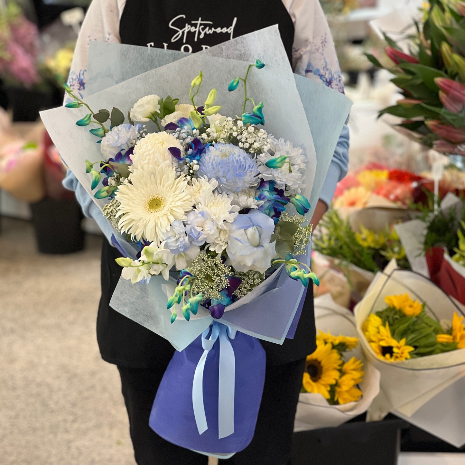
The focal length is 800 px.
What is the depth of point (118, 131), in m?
1.136
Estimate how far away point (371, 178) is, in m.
2.265
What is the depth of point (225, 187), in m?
1.098
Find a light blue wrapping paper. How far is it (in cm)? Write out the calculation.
Position in the image: (173, 79)
Edge pixels: (196, 54), (234, 328)
Size in pixels = √((234 − 196)² + (328 − 54)²) = 277 px
Real size ≈ 41.0 cm
Distance = focal length × real size ÷ size in pixels = 800 × 41.0 ÷ 277 = 118.4 cm
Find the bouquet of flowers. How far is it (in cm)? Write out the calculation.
Position in the image: (204, 213)
Edge pixels: (195, 57), (224, 454)
Size in pixels = √((224 − 195)² + (454 − 57)²) = 398 px
Real size ≈ 57.4 cm
Distance = focal length × real size ÷ size in pixels = 800 × 57.4 ÷ 398 = 115.4 cm
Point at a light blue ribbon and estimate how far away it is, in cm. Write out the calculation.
Position in the image: (221, 381)
Edge pixels: (218, 436), (219, 323)
Size in pixels = √((219 − 218)² + (436 − 323)²) = 113 px
Real size ≈ 17.8 cm
Distance = focal length × real size ÷ size in pixels = 800 × 17.8 ÷ 113 = 126.0 cm
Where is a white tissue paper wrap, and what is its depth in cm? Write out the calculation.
Position in the image: (316, 402)
Edge pixels: (330, 426), (342, 307)
Size in pixels = √((342 − 330)² + (426 − 307)²) = 120 px
Real size ≈ 24.9 cm
Distance = focal length × real size ÷ size in pixels = 800 × 24.9 ÷ 120 = 166.0 cm
